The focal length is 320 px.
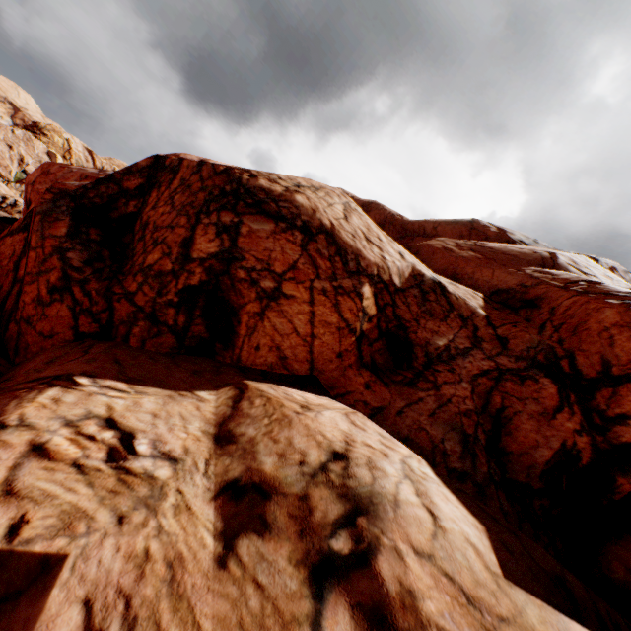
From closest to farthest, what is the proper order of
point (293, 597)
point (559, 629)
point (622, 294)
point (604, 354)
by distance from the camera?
point (293, 597) → point (559, 629) → point (604, 354) → point (622, 294)

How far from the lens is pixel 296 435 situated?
5.42 meters

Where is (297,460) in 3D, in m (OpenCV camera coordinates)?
(-0.29, 2.28, 4.94)

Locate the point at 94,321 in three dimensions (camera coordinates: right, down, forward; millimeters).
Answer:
(-5700, 165, 8125)

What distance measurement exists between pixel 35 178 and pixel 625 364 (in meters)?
23.2

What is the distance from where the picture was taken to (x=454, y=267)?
15.4 meters

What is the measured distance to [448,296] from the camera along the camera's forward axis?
1057 cm

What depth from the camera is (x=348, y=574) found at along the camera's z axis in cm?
361

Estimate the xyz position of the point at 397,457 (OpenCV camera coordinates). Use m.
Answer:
(1.47, 2.55, 5.64)

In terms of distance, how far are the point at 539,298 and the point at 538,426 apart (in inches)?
198

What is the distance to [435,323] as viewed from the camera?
1005 cm

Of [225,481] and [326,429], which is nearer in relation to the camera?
[225,481]

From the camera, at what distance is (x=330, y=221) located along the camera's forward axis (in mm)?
9305

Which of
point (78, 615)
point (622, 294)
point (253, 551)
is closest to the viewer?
point (78, 615)

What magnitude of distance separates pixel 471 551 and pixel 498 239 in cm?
1888

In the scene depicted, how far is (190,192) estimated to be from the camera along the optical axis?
8.82 metres

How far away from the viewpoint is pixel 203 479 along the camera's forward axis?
15.1ft

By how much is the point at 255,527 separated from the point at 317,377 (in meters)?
4.89

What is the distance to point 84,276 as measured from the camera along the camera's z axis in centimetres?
871

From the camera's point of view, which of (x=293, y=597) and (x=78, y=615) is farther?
(x=293, y=597)

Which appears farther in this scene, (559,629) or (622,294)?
(622,294)

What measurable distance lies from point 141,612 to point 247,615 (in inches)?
40.2

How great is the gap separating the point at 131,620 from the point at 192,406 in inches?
134
